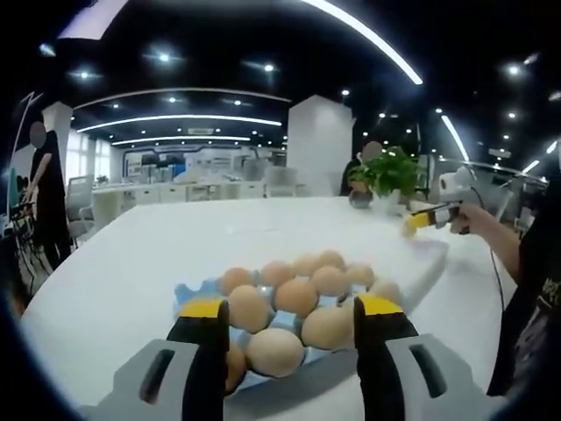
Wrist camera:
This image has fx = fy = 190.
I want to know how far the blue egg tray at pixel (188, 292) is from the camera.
7.0 in

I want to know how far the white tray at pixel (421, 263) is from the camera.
10.2 in

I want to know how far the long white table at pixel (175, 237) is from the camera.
16.4 in

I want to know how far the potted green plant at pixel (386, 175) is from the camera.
29.6 in

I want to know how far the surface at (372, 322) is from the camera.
2.9 in

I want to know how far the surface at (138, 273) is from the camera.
9.0 in

